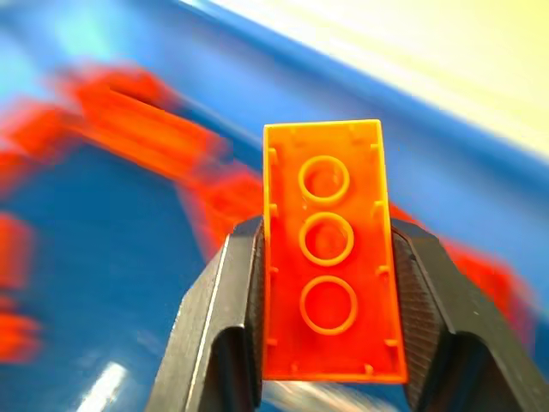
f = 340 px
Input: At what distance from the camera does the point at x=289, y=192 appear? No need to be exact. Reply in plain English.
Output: From the lens, the point at x=289, y=192 is about 90 millimetres away.
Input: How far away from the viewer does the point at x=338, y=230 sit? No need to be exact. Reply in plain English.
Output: The picture puts the point at x=338, y=230 at a depth of 86 millimetres.
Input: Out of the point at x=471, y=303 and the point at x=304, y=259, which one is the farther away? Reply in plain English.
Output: For the point at x=471, y=303 versus the point at x=304, y=259, the deeper object is the point at x=304, y=259.
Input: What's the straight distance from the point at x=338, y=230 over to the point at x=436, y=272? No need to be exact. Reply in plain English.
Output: The estimated distance from the point at x=436, y=272 to the point at x=338, y=230 is 26 millimetres.
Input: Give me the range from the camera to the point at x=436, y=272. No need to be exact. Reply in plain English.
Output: The distance between the lens and the point at x=436, y=272 is 66 millimetres.
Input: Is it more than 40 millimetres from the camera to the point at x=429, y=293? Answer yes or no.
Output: yes
